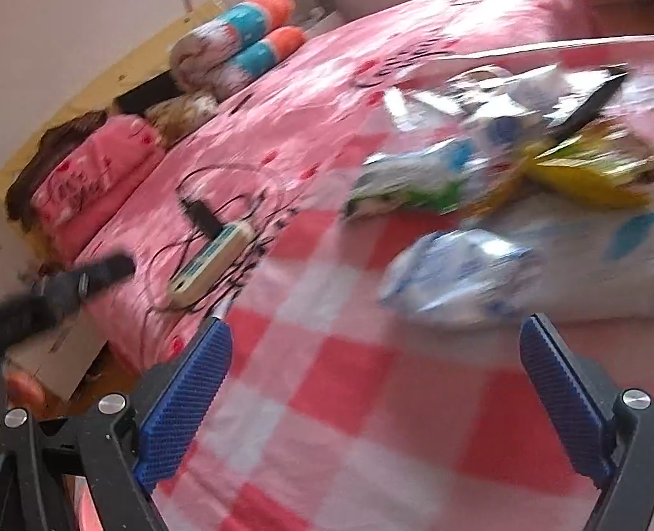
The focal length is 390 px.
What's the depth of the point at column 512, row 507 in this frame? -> approx. 13.1 centimetres
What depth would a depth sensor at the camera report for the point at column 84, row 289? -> approx. 17.1 centimetres
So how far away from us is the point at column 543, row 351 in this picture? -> approx. 9.2 centimetres
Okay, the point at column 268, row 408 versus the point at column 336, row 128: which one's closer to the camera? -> the point at column 268, row 408
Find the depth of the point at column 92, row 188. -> approx. 139.3 centimetres
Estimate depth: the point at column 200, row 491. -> approx. 22.5 centimetres
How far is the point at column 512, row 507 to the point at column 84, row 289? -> approx. 22.1 centimetres
